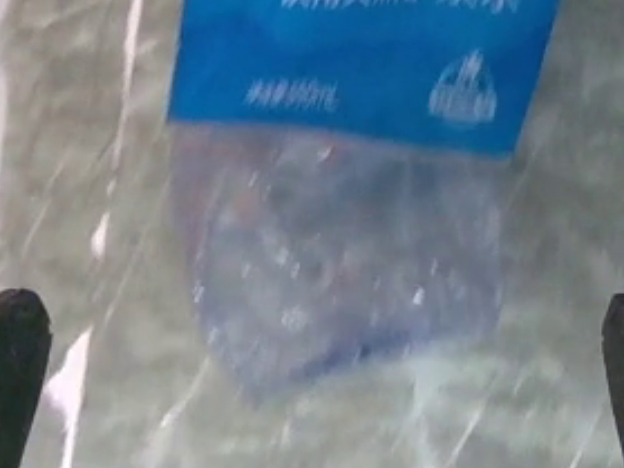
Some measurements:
The spot at <14, 48> is at a depth of 25 centimetres.
The direct distance between the spot at <48, 19> and the spot at <432, 437> works out to 14 centimetres.
The depth at the spot at <318, 115> is 18 centimetres.
Of the spot at <600, 162> and the spot at <48, 19>, the camera is farther from the spot at <48, 19>.
The distance from the spot at <600, 162> to the spot at <318, 115> is 7 centimetres.
Along the camera's viewing axis, the spot at <432, 437> is 22 centimetres out.
A string stretched from the spot at <345, 397> to the spot at <14, 48> would measure 12 centimetres.
From the viewpoint of this photo, the spot at <345, 397> is 22 centimetres away.
